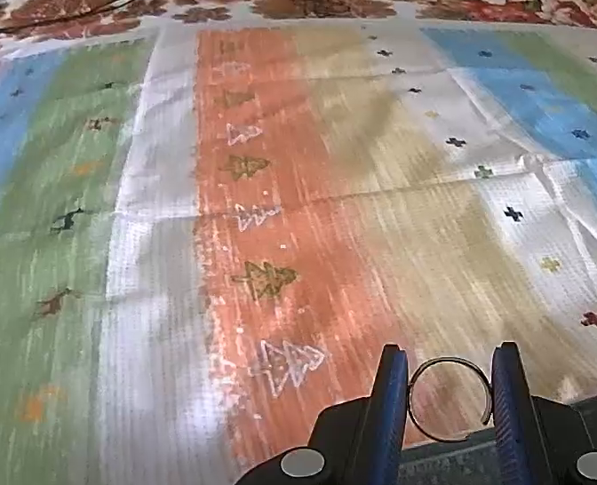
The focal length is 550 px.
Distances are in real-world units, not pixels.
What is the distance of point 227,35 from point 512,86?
0.38m

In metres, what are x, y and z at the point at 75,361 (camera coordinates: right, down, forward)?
(-0.132, 0.066, 0.293)

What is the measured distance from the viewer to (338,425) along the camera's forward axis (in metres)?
0.10

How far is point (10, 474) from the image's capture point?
9.19 inches

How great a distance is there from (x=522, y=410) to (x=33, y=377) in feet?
0.92

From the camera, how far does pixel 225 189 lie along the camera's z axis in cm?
43.0

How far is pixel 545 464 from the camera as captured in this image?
0.240 feet

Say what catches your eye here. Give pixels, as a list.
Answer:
- thin silver ring (450, 400)

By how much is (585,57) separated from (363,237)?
571 millimetres

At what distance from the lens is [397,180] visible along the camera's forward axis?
1.421 ft

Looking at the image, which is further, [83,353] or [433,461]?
[83,353]

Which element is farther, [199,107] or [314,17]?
[314,17]

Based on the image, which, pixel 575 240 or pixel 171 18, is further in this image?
pixel 171 18

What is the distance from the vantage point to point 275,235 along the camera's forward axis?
38.6cm

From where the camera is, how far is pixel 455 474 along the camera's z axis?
19.4cm

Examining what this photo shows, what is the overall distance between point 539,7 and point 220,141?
722mm

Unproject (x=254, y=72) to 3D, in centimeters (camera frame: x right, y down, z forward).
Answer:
(-5.6, -19.1, 60.3)

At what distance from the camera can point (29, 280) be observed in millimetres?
348
